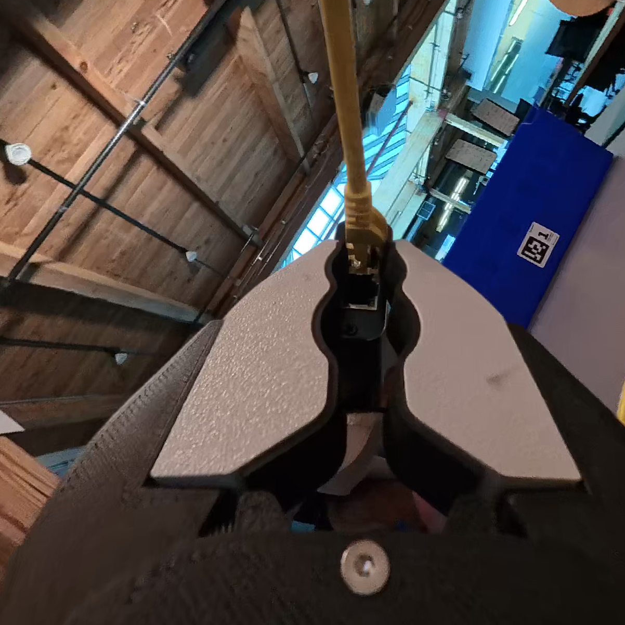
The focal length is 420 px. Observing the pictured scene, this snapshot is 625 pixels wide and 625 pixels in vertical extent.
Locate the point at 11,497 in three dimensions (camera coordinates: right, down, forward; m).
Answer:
(-0.531, 0.323, 0.871)

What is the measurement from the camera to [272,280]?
0.11 meters

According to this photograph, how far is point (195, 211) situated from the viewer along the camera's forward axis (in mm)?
4651

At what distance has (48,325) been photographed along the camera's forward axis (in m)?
3.85

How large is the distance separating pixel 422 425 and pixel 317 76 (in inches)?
213.78

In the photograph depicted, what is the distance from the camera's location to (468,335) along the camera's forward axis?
0.287 ft

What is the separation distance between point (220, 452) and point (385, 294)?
0.07 meters

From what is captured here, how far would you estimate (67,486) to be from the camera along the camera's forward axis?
0.07m

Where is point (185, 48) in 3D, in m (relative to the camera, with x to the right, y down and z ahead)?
(-0.821, -1.778, 2.766)

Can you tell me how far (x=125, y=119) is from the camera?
296.2cm

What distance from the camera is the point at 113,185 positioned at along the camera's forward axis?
3555mm

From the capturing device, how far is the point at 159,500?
6.7 cm
